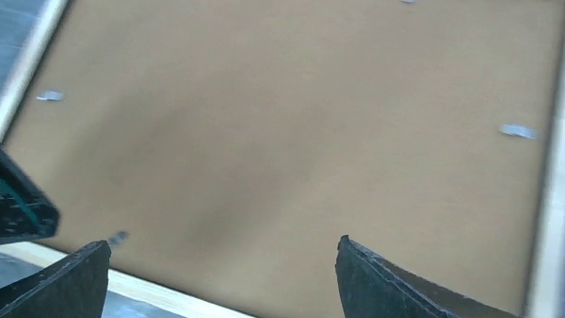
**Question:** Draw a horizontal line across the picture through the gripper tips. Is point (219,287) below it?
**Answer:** Yes.

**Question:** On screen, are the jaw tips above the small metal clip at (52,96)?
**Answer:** No.

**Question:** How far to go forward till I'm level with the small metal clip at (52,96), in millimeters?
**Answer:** In the gripper's forward direction, the gap from the tips to the small metal clip at (52,96) measures 217 millimeters.

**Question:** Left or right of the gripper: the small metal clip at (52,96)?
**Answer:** From the hand's current position, the small metal clip at (52,96) is to the left.

